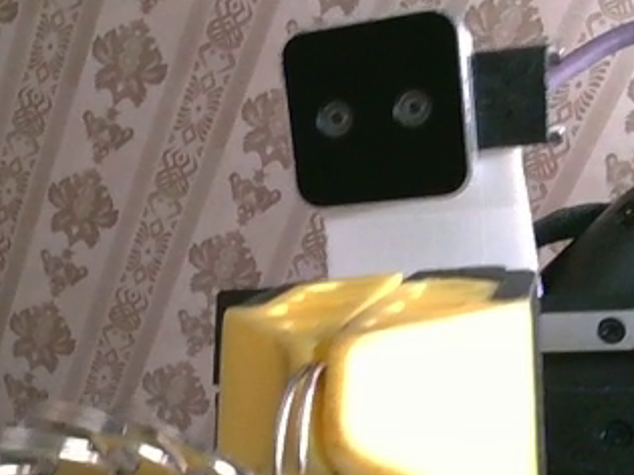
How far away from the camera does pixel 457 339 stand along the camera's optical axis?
0.352 feet

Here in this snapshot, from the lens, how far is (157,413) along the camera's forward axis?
73.7 cm

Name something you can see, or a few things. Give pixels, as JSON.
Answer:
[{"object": "keyring", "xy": [312, 435]}]

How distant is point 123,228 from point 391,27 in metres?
0.565

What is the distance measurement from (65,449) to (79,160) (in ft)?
2.138

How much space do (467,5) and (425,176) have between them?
505mm

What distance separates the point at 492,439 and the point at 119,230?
0.639m

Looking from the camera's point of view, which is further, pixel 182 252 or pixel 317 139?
pixel 182 252

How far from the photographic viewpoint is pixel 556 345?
175mm

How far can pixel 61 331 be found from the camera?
28.89 inches

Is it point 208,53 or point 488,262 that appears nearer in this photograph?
point 488,262

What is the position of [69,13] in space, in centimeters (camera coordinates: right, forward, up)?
(-21.3, 68.2, 19.1)

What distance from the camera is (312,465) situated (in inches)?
3.86

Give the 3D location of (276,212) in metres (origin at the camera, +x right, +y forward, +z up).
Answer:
(-0.036, 0.692, 0.021)

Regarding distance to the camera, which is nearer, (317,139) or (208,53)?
(317,139)

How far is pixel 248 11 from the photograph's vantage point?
0.666m

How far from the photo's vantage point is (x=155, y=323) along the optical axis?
2.368 feet

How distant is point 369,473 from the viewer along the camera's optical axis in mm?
97
